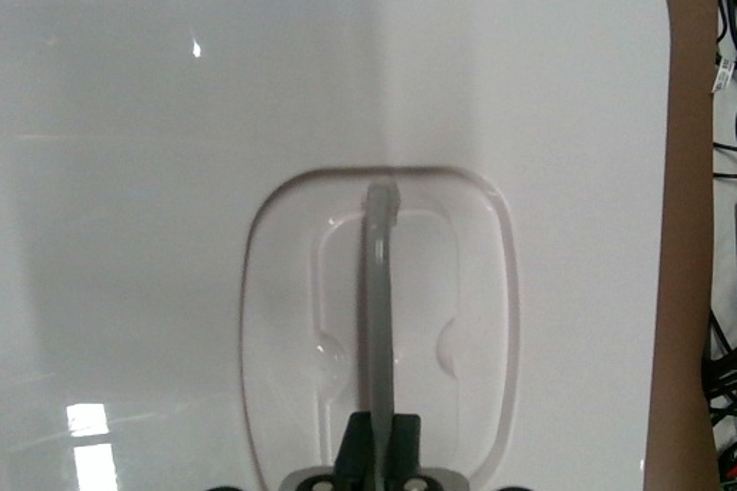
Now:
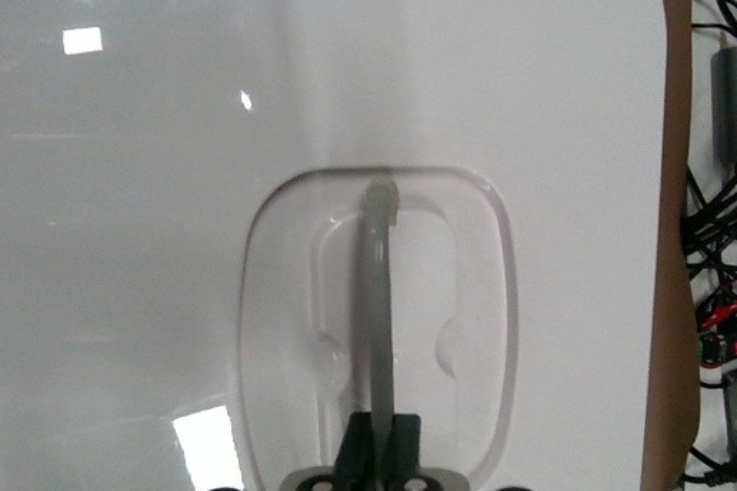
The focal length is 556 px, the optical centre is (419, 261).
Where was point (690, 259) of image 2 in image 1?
[713, 402]
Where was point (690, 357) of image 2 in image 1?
out of view
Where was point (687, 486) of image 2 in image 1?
out of view
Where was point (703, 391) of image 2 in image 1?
out of view
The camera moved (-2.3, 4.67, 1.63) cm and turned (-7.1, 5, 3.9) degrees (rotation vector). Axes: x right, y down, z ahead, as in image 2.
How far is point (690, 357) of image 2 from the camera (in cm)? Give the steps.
Same point in image 1: out of view, so can't triangulate
Depth ~ 48.4 cm
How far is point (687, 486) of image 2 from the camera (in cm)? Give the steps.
Same point in image 1: out of view, so can't triangulate
Depth ~ 52.6 cm
